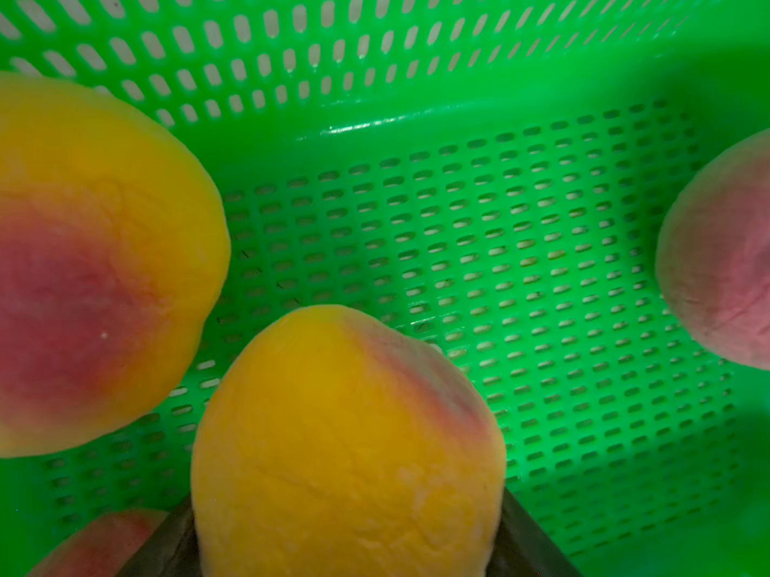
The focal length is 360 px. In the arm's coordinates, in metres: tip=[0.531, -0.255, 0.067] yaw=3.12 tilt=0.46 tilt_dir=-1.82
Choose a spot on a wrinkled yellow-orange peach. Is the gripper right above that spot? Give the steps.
Wrinkled yellow-orange peach: pixel (340, 428)
Spot straight below the gripper: (341, 508)
Gap right in the image ~ -0.004 m
Gap up in the image ~ 0.029 m
Image right, in the arm's axes = (cos(yaw), sin(yaw)) = (cos(3.12), sin(3.12)) = (-1.000, 0.022)
Image up, in the arm's axes = (-sin(yaw), cos(yaw)) = (-0.022, -1.000)
Move = gap right * image right + gap up * image up = -0.004 * (-1.000, 0.022) + 0.029 * (-0.022, -1.000) = (0.003, -0.029) m
Goal = tip + move = (0.531, -0.255) + (0.003, -0.029) = (0.534, -0.284) m
Length of the move = sqrt(0.003**2 + (-0.029)**2) = 0.029 m
Lined up (within 0.02 m)? 0.029 >= 0.02, so no
